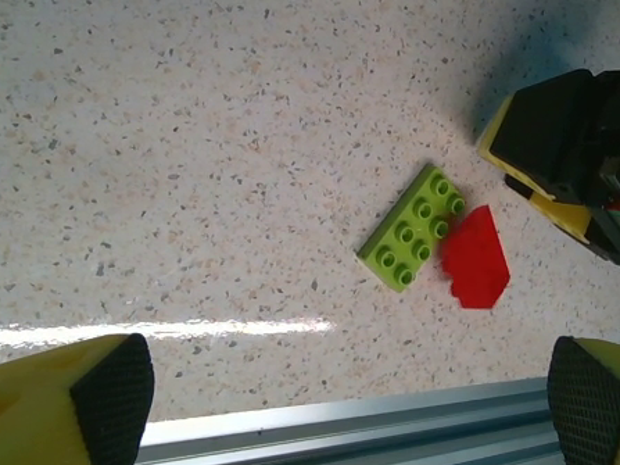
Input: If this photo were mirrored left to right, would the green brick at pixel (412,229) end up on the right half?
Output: no
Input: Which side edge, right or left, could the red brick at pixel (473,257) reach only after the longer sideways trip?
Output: left
